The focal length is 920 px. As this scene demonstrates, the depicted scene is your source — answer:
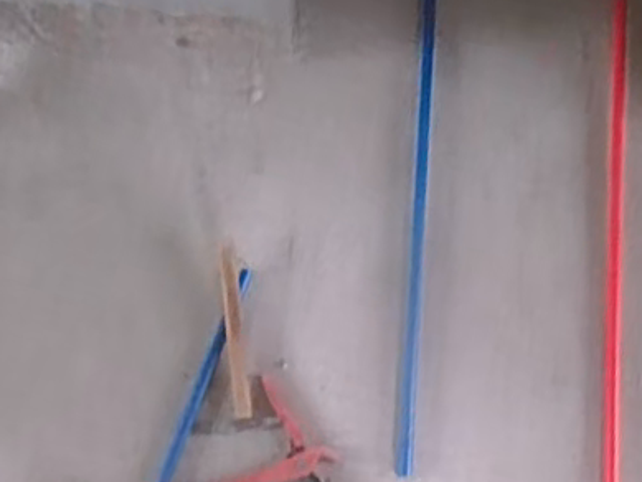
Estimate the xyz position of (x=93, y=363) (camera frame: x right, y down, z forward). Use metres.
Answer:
(-0.364, 0.199, 1.508)

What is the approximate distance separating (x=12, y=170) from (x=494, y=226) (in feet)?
2.633

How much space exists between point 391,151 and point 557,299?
371 millimetres

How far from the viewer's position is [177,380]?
4.890 feet

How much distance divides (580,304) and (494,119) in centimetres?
33.5

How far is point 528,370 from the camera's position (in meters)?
1.432

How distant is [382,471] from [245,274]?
0.381m

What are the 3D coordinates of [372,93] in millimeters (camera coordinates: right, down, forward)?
(88, -250, 1577)

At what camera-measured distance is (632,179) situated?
4.918 feet

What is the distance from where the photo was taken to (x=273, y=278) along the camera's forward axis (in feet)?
4.918

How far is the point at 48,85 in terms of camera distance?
1.629 meters

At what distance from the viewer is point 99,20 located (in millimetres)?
1563

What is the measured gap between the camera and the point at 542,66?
1.532m

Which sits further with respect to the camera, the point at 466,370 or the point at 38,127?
the point at 38,127

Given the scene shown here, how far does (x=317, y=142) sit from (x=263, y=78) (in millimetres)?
147

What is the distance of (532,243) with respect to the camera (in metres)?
1.484

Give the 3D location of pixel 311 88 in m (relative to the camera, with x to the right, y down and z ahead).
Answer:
(-0.015, -0.260, 1.599)

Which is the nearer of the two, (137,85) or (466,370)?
(466,370)

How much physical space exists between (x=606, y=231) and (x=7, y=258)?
978 mm

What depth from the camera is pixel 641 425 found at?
1383 millimetres
